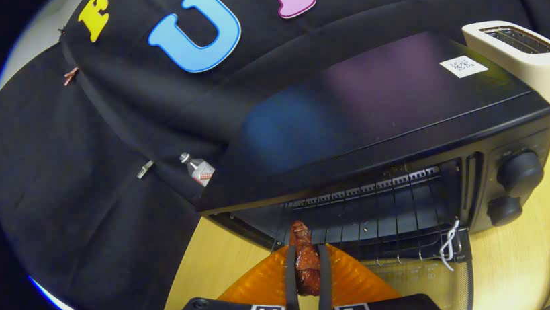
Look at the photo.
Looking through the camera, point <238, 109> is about 78.1 cm away.
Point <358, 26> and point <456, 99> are 54.1 cm apart.
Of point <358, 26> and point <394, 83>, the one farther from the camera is point <358, 26>.
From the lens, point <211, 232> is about 58.7 cm away.
